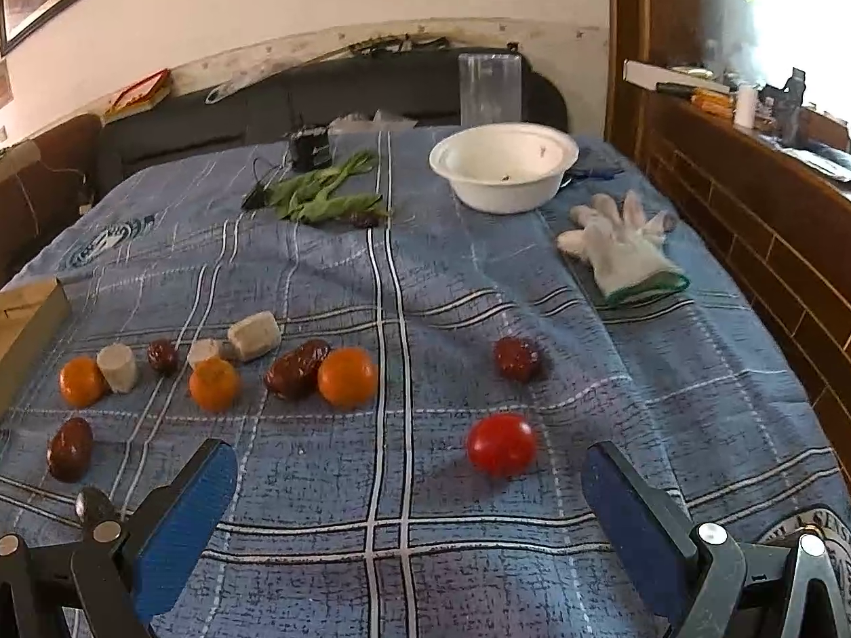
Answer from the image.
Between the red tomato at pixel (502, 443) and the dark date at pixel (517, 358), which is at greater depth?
The dark date.

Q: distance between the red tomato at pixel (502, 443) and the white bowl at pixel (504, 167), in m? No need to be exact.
Approximately 0.35 meters.

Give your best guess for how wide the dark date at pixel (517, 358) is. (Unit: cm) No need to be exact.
Approximately 3 centimeters.

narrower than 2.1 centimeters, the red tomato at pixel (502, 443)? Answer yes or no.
No.

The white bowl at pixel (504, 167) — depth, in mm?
Approximately 433 millimeters.

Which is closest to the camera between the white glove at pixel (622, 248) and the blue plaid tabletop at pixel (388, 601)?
The blue plaid tabletop.

